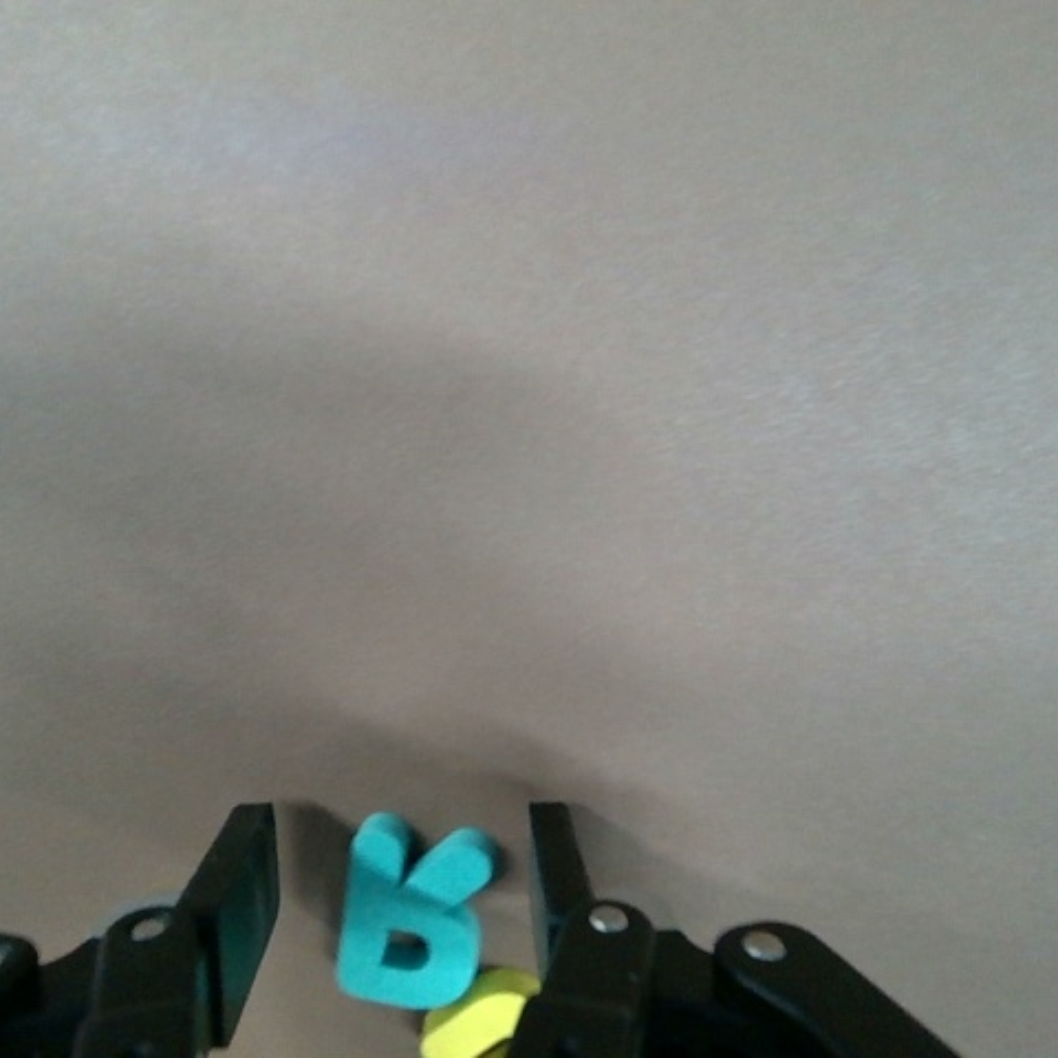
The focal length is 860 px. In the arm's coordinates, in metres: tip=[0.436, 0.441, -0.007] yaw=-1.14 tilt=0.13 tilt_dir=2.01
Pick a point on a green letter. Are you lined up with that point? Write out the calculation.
Green letter: pixel (406, 922)
Where the gripper would land: (400, 843)
Error right in the picture ≈ 0.003 m
Error up in the picture ≈ -0.010 m
Picture right, in the arm's axes = (cos(yaw), sin(yaw)) = (cos(-1.14), sin(-1.14)) = (0.418, -0.909)
Picture up, in the arm's axes = (-sin(yaw), cos(yaw)) = (0.909, 0.418)
Move = error right × picture right + error up × picture up = 0.003 × (0.418, -0.909) + (-0.010) × (0.909, 0.418) = (-0.008, -0.007) m
Goal = tip + move = (0.436, 0.441) + (-0.008, -0.007) = (0.428, 0.434) m
Distance to move = √((-0.008)² + (-0.007)²) = 0.011 m
Lined up (within 0.02 m)? 0.011 < 0.02, so yes
